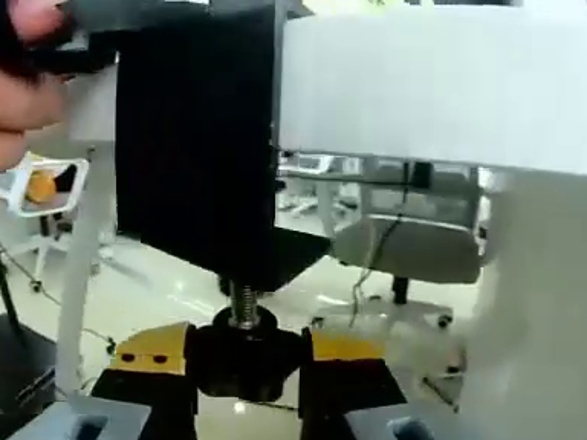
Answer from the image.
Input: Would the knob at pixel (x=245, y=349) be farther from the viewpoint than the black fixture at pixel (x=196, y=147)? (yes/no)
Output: Yes
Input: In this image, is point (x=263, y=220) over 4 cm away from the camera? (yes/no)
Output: Yes
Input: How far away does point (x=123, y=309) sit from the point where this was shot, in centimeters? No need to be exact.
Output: Around 120 cm
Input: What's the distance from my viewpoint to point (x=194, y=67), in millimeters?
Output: Around 58 mm
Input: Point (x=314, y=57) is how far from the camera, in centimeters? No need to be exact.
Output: Around 5 cm
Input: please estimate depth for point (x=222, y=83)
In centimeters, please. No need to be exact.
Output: Around 6 cm
